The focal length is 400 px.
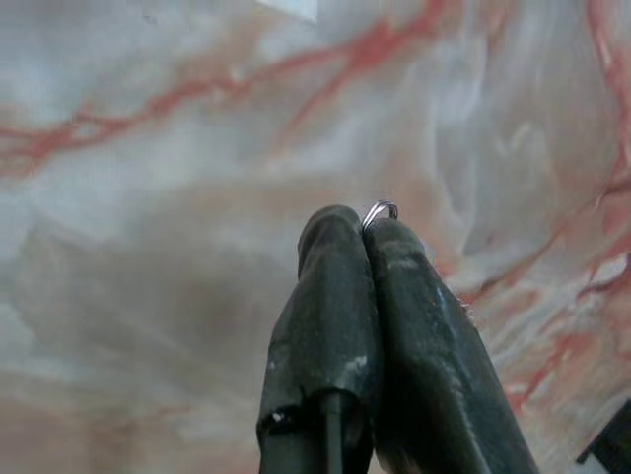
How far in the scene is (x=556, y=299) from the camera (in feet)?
0.862

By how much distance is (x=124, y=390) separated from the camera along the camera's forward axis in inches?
6.82

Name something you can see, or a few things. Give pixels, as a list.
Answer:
- small silver ring (380, 210)

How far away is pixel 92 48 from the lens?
4.29 inches

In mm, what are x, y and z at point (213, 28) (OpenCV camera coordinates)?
(-29, -60, 118)

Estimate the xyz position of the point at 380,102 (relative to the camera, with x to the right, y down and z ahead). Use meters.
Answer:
(0.026, -0.048, 0.149)

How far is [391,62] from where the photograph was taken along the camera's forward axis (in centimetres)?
14.3

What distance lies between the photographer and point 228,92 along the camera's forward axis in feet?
0.420

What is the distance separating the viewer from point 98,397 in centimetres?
17.1

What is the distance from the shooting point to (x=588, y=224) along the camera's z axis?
23.0cm

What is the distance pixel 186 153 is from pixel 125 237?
3.7cm

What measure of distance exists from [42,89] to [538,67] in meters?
0.179

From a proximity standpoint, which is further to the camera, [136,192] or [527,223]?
[527,223]

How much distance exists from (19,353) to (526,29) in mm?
229

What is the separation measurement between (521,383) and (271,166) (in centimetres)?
28.3

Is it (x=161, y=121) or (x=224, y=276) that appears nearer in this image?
(x=161, y=121)

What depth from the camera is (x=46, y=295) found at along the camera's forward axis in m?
0.140

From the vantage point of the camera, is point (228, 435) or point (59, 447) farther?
point (228, 435)
